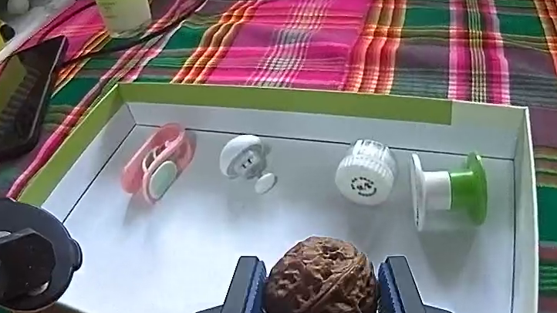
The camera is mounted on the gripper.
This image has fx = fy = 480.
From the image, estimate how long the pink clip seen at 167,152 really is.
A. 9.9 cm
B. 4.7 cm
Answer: B
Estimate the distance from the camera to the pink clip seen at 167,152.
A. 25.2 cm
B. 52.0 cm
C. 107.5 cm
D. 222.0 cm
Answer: A
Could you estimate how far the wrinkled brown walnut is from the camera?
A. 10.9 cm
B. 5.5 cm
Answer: A
